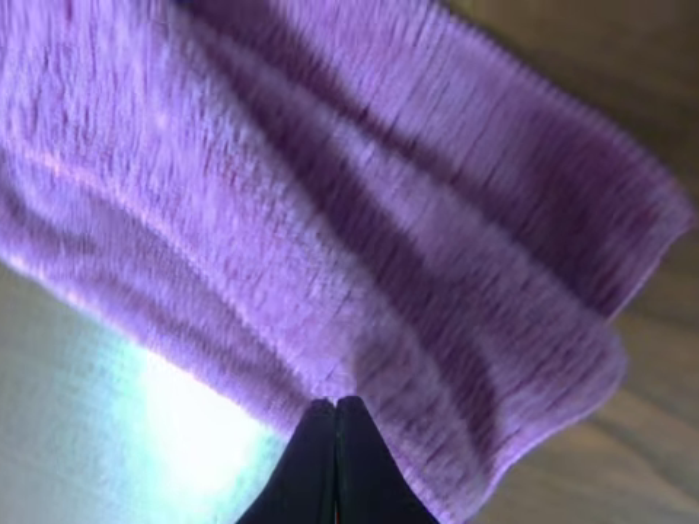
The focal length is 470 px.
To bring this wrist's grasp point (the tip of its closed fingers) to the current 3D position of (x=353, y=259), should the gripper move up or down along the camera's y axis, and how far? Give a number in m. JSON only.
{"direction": "up", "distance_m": 0.035}

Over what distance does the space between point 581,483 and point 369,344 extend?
0.08m

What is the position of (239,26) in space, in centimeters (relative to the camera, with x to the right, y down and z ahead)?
(-3.0, -6.4, 12.7)

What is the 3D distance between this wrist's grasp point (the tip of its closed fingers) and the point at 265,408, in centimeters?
5.3

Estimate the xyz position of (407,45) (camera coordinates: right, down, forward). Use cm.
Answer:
(1.5, -5.7, 12.4)

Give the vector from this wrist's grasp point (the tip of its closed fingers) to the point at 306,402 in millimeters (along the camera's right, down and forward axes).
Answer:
(-9, 7, 45)

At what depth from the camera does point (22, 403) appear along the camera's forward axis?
0.539 feet

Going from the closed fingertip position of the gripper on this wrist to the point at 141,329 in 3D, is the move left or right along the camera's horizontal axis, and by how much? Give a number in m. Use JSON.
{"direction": "left", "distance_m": 0.060}

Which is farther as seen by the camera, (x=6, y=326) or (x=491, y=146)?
(x=6, y=326)

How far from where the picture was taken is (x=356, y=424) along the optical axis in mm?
79

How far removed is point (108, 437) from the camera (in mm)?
163

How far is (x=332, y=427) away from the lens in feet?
0.26

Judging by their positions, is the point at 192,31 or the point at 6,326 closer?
the point at 192,31

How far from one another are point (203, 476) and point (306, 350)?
0.07 m

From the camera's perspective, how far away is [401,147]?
5.09 inches

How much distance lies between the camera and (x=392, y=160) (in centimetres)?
12.8

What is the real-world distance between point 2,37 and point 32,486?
0.513 ft

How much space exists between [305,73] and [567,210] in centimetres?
7.9

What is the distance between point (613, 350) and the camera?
0.12 m

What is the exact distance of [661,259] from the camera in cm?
13.2

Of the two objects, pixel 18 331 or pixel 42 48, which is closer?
pixel 42 48

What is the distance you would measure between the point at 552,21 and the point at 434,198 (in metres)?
0.05

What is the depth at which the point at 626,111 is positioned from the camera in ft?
0.41

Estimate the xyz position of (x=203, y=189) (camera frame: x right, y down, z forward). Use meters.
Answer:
(-0.040, -0.020, 0.129)

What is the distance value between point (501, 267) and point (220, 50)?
0.10 m
